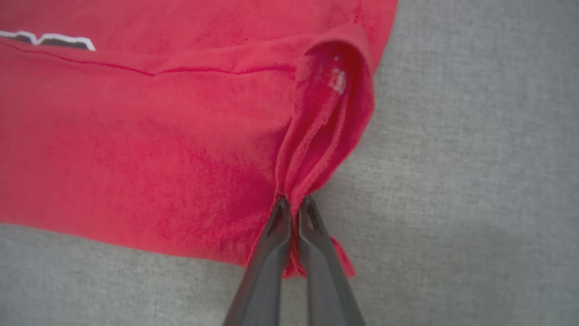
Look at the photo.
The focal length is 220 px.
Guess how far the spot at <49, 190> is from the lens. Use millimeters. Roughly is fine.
104 millimetres.
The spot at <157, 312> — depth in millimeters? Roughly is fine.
102 millimetres.
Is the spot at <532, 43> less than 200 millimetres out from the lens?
Yes.
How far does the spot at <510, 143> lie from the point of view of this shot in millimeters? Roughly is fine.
97 millimetres.
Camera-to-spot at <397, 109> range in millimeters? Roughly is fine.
100 millimetres.
